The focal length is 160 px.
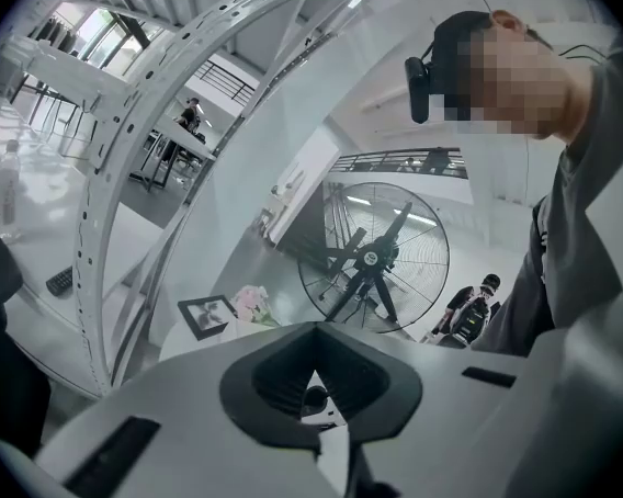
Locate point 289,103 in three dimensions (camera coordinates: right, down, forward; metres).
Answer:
(-0.084, -0.534, 0.479)

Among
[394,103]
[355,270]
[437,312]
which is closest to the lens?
[355,270]

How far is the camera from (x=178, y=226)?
533 mm

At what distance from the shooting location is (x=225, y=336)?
35.7 centimetres

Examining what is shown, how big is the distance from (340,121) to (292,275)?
17.456 ft

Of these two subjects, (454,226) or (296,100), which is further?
(454,226)

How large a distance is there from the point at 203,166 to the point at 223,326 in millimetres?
567

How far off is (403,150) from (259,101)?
4255mm

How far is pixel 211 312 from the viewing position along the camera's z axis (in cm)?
39.6

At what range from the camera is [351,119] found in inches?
177.38

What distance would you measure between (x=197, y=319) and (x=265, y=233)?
8.881 feet

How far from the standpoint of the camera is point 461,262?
2.486 metres

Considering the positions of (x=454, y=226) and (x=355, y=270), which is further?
(x=454, y=226)

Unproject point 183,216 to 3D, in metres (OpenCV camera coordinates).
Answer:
(-0.484, -0.116, 0.528)

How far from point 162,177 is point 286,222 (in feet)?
7.195

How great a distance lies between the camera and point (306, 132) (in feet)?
1.844

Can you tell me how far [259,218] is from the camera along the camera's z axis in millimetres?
3175

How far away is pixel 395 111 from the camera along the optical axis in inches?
138.59

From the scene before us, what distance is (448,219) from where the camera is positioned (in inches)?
113.76

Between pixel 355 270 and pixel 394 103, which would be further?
pixel 394 103

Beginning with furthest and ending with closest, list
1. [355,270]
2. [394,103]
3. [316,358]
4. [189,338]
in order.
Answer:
[394,103], [355,270], [189,338], [316,358]

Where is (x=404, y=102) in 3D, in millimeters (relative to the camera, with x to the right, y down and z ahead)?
(2525, -3922, 3148)

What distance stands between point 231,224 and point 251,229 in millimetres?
2424
